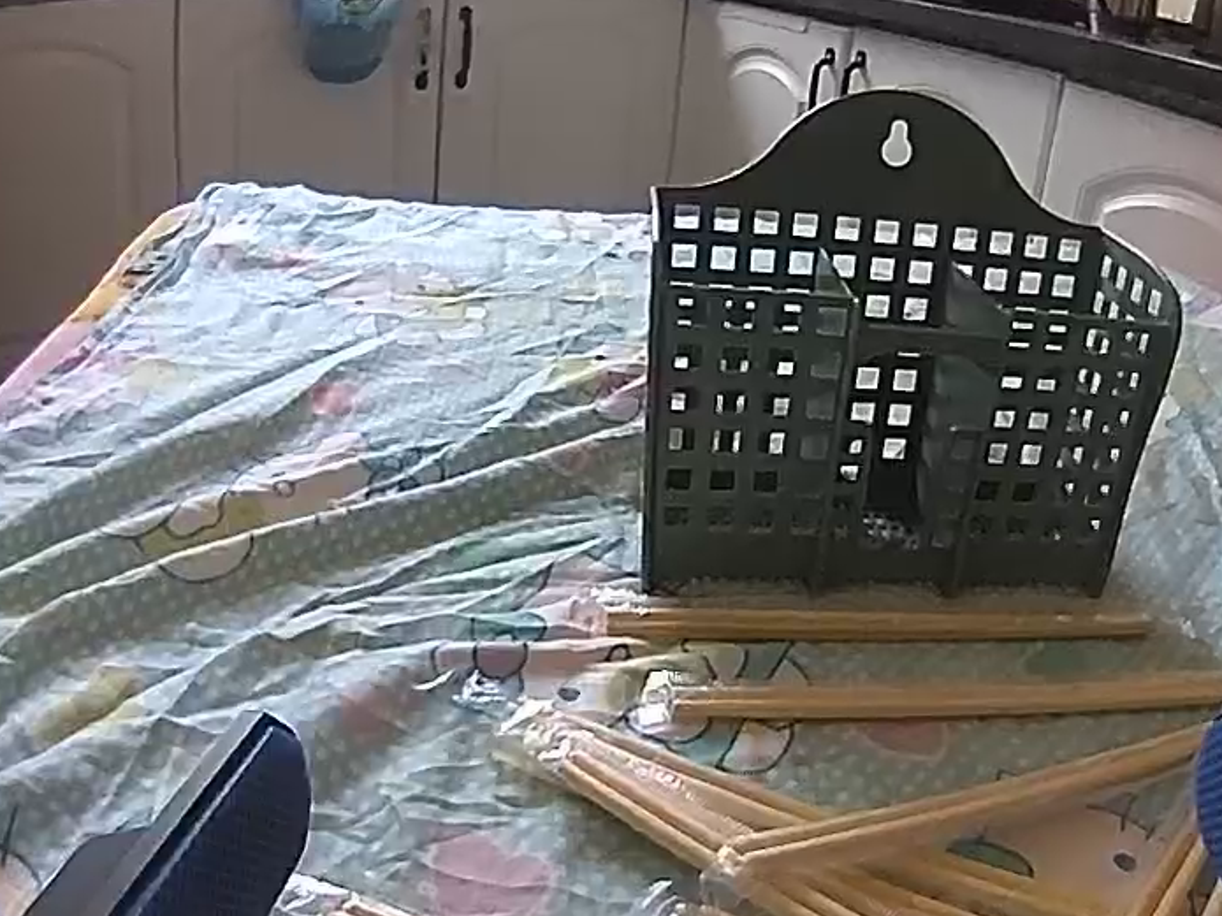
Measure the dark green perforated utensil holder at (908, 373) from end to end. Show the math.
Real size ≈ 17.7 cm
Edges: (909, 582), (915, 93)
Size in pixels = √((915 − 909)² + (582 − 93)²) = 489 px
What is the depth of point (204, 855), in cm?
8.4
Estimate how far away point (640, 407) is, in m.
0.489
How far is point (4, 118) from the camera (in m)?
1.229
